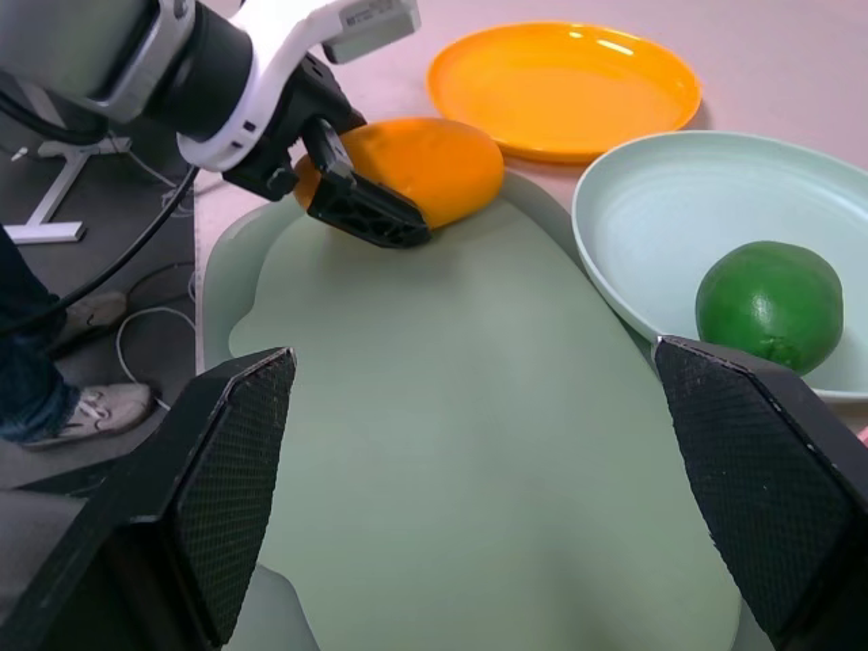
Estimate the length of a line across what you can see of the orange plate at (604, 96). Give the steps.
Real size ≈ 18.4 cm
Opposite edges: (427, 85), (700, 102)
Apparent size = √((700 − 427)² + (102 − 85)²) = 274 px
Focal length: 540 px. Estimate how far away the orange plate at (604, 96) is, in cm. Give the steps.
Distance from the camera = focal length × real size / apparent size = 540 × 18.4 / 274 = 36.3 cm
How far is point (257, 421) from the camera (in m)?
0.081
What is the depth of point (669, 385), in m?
0.098
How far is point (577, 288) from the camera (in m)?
0.270
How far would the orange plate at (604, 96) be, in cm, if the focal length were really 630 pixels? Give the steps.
Distance from the camera = focal length × real size / apparent size = 630 × 18.4 / 274 = 42.3 cm
